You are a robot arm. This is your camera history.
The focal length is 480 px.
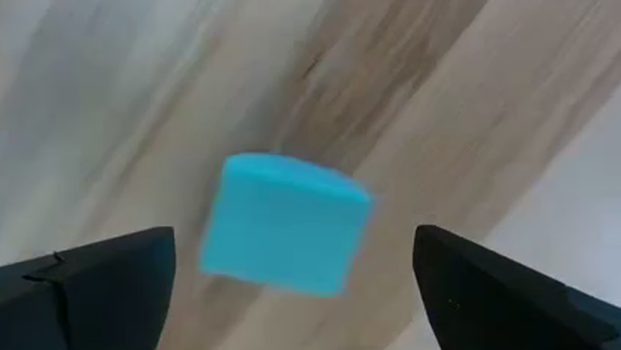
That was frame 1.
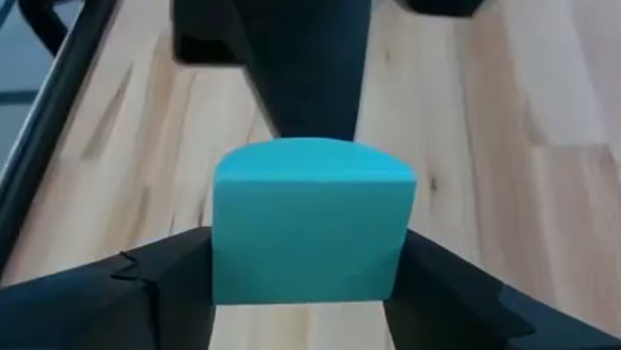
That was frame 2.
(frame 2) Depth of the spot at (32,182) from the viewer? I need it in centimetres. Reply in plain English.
It's about 36.0 centimeters away.

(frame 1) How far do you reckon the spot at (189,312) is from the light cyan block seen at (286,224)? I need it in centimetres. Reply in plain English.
Estimated: 4.8 centimeters.

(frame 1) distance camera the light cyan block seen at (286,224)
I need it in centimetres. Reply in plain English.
The depth is 11.6 centimeters.

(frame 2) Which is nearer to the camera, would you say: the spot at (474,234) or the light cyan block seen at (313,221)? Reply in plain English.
The light cyan block seen at (313,221).

